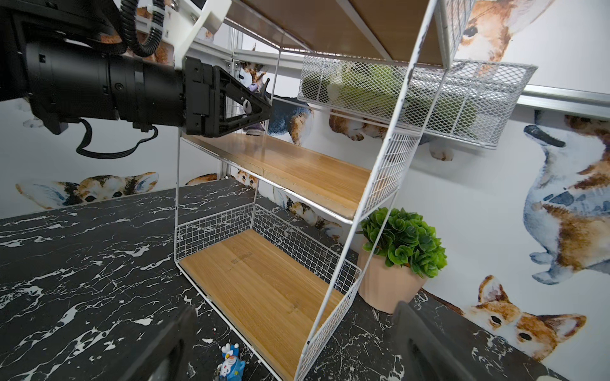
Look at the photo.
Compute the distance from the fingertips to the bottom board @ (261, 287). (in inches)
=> ~13.3 in.
